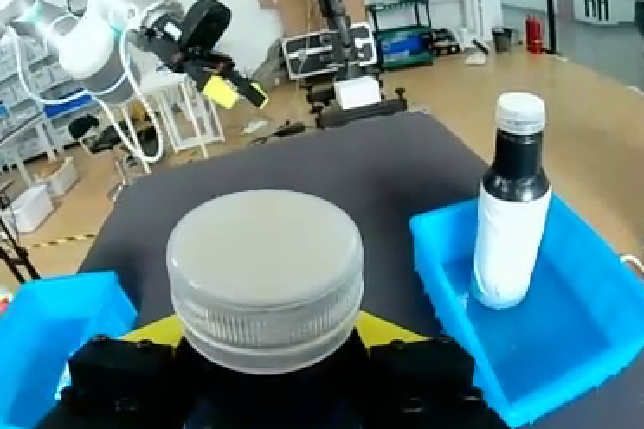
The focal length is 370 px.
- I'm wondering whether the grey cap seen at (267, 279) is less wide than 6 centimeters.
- Yes
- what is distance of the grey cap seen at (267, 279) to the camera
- Estimated at 72 millimeters.
